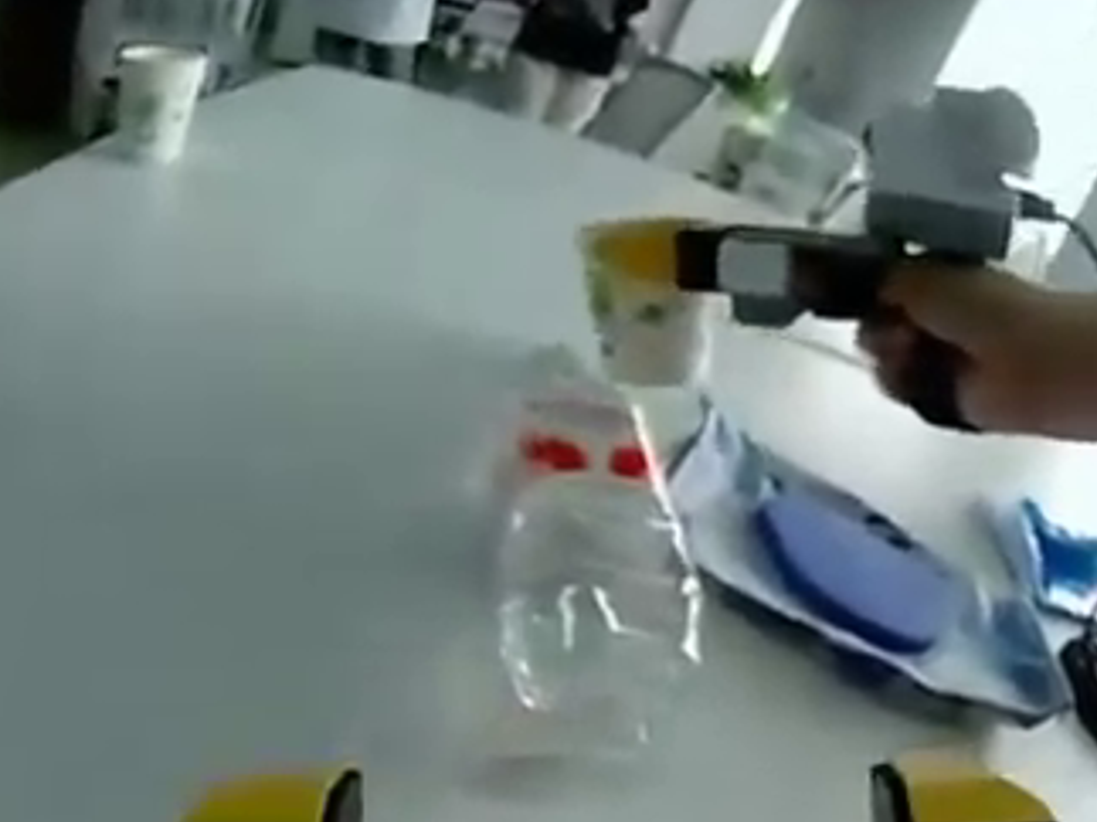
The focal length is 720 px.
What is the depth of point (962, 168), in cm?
24.0
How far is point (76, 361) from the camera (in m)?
0.241
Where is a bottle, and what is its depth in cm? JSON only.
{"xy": [599, 585], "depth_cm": 19.1}
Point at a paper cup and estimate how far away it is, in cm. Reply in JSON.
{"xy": [161, 76], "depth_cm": 38.9}
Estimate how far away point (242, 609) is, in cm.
19.1
